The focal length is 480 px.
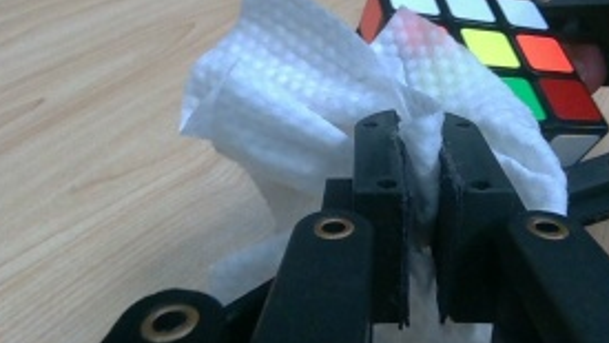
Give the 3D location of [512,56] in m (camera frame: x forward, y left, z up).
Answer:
(0.131, -0.060, 0.033)

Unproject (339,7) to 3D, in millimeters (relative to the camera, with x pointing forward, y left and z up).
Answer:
(341, -26, 119)

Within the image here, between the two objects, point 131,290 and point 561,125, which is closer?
point 561,125

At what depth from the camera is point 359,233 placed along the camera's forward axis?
7.0cm

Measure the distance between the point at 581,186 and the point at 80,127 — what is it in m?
0.220

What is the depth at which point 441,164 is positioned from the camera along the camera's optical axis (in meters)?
0.088

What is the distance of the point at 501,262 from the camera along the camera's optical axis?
71 millimetres

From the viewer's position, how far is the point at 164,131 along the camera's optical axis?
248mm

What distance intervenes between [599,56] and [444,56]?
102 mm

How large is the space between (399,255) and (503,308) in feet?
0.059

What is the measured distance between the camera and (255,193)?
229 mm

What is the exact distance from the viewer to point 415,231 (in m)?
0.091

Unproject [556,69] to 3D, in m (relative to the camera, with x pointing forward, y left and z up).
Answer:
(0.133, -0.075, 0.030)

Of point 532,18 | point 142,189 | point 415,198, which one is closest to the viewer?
point 415,198

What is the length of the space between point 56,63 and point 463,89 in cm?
24.4

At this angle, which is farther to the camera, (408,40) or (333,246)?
(408,40)

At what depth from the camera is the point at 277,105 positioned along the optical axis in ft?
0.345

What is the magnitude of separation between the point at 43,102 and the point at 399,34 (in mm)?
207

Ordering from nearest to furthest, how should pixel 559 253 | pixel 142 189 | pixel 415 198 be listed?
1. pixel 559 253
2. pixel 415 198
3. pixel 142 189

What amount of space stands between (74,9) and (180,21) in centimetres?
6.2

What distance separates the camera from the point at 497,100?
0.312 feet

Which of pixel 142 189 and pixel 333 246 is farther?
pixel 142 189

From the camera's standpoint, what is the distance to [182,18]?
1.017ft
